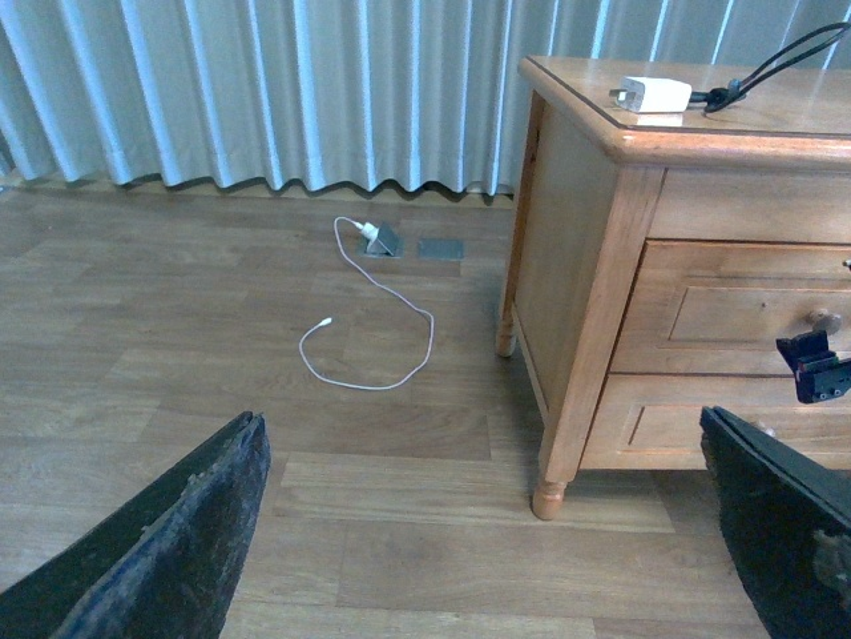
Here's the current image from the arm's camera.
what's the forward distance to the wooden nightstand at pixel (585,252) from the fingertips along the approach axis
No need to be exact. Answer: about 40 cm
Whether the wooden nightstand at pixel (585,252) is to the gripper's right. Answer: yes
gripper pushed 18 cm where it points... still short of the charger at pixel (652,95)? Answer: yes
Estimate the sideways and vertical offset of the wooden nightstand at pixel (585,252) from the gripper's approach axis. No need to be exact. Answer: 15 cm to the right, then 13 cm down
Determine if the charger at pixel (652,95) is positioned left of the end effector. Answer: no
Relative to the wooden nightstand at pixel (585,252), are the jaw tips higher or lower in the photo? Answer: lower
